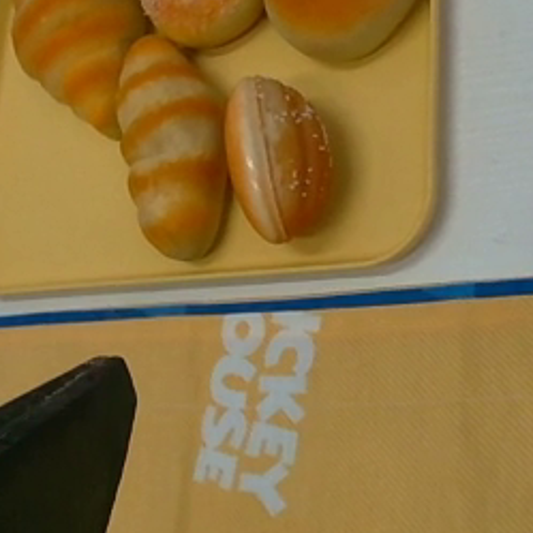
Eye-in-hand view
<question>which one is more distant the bread seen at x=78, y=16 or the small roll seen at x=275, y=127</question>
<answer>the bread</answer>
<question>Width across the small roll seen at x=275, y=127, please. In meters, please.</question>
<answer>0.046 m</answer>
<question>How long do you think the small roll seen at x=275, y=127 is in meters?</question>
<answer>0.075 m</answer>
<question>What depth does the camera see the yellow tray seen at x=46, y=217 at in meters?</question>
<answer>0.492 m</answer>
<question>Distance of the bread seen at x=78, y=16 relative to the small roll seen at x=275, y=127 in meters?</question>
<answer>0.161 m</answer>
